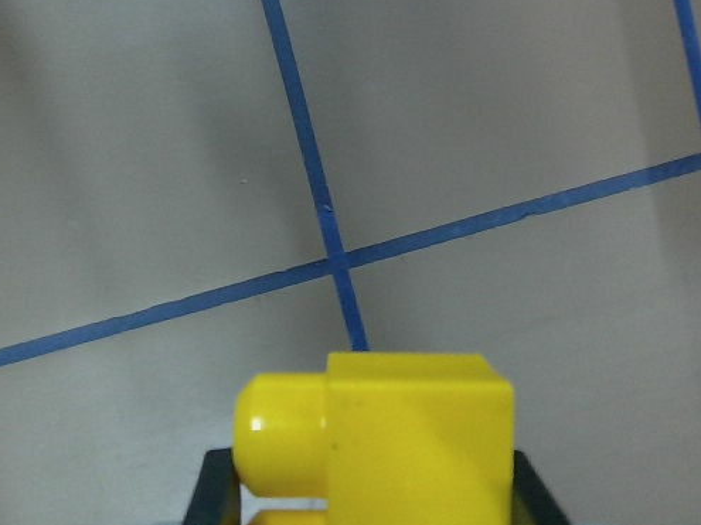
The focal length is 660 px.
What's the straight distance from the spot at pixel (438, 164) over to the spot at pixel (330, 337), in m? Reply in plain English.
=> Measured point to point, the spot at pixel (438, 164) and the spot at pixel (330, 337) are 0.122 m apart.
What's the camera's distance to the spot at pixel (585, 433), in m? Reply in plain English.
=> The spot at pixel (585, 433) appears at a camera distance of 0.421 m.
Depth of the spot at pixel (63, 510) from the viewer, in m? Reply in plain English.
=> From where the picture was taken, the spot at pixel (63, 510) is about 0.387 m away.
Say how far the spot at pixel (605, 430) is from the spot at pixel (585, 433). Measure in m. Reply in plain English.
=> A string stretched from the spot at pixel (605, 430) to the spot at pixel (585, 433) would measure 0.013 m.
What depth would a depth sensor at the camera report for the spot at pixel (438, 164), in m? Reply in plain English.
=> In this image, the depth of the spot at pixel (438, 164) is roughly 0.394 m.
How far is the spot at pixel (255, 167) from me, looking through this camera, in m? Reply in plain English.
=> The depth of the spot at pixel (255, 167) is 0.381 m.
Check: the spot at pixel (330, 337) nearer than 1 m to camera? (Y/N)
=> Y
